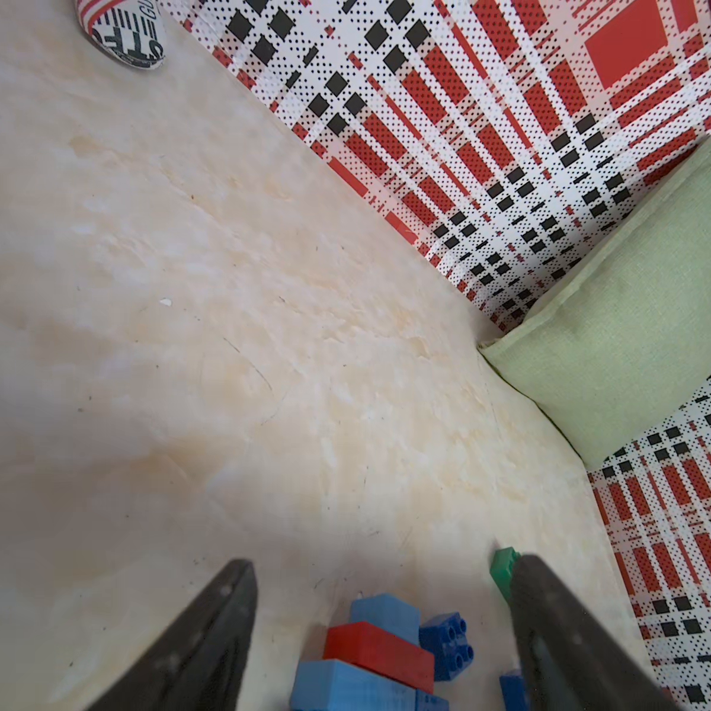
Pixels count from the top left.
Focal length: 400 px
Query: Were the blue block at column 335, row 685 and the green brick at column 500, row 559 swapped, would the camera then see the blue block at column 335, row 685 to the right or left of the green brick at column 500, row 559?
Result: right
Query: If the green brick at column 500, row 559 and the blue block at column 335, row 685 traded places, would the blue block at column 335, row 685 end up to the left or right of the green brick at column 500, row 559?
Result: right
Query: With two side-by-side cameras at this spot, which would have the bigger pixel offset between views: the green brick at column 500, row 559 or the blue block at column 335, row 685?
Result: the blue block
